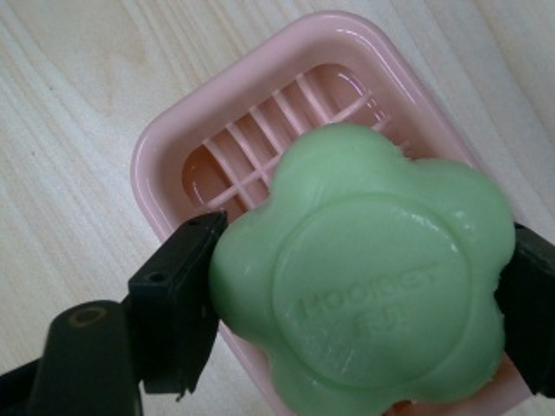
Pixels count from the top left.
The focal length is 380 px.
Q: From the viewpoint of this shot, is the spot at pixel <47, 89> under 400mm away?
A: yes
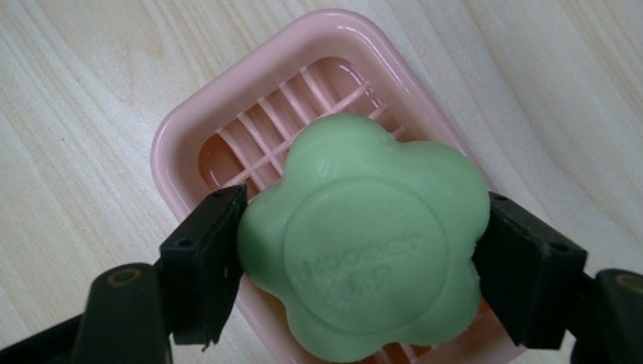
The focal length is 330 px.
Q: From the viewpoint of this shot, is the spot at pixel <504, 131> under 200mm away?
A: yes
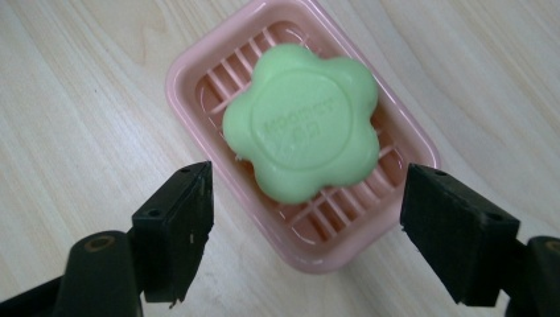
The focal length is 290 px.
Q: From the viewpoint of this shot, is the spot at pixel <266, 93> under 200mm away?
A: yes
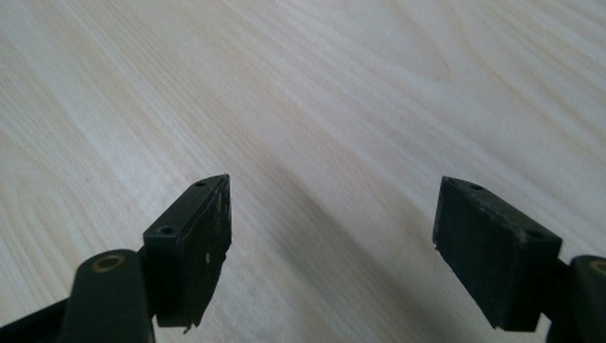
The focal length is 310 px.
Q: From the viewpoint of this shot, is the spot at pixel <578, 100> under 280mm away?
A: yes
